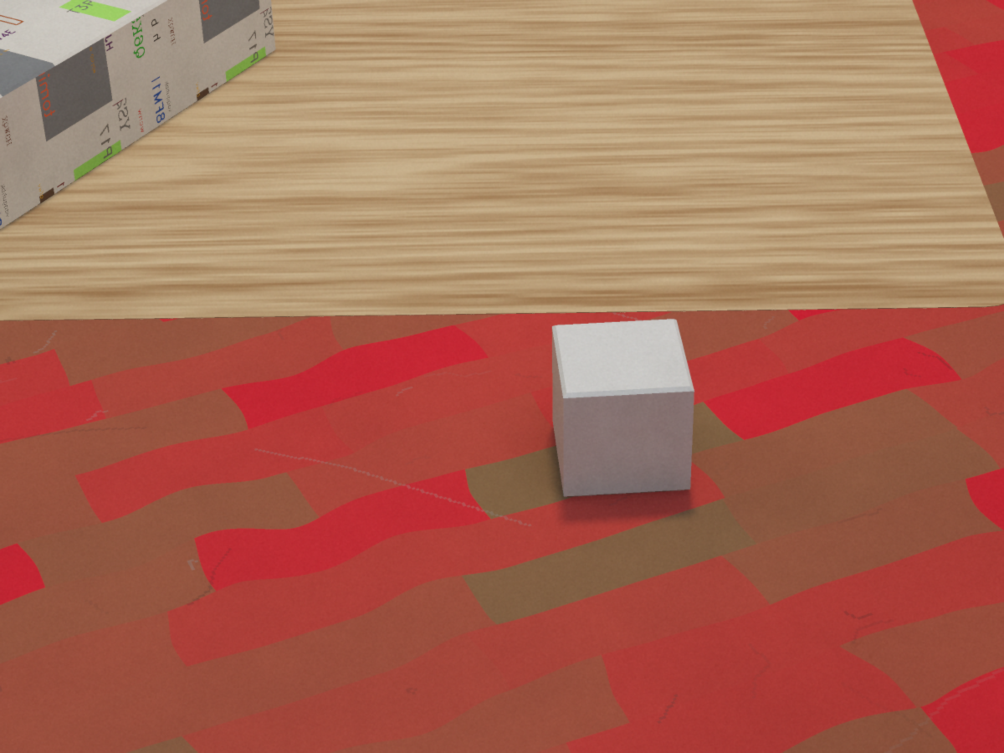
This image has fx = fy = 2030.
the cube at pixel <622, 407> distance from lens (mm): 435
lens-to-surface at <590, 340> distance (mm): 449
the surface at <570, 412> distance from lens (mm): 435
